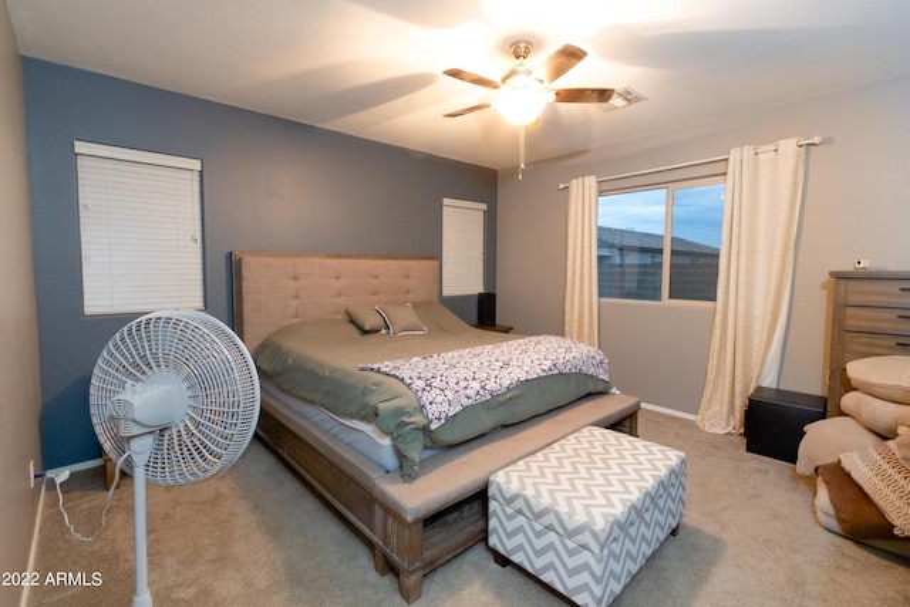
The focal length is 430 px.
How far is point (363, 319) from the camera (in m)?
3.37
